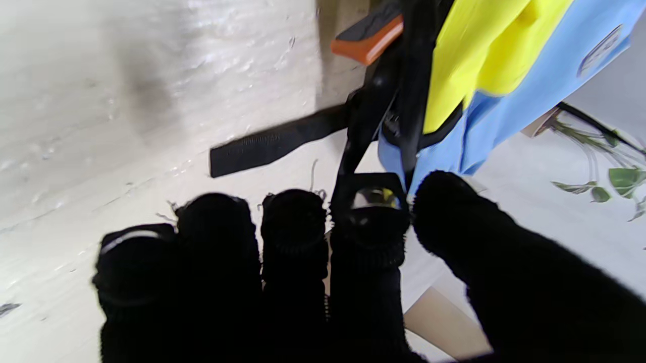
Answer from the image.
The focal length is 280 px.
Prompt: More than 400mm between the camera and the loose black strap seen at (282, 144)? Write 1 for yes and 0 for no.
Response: 0

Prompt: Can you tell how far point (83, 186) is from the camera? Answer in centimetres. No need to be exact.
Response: 12cm.

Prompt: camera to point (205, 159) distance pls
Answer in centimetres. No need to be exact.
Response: 16cm.

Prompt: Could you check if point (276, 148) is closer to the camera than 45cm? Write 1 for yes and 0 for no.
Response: 1

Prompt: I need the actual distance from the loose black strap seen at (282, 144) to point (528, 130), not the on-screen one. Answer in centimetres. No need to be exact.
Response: 82cm.

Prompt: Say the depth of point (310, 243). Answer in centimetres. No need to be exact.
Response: 9cm.

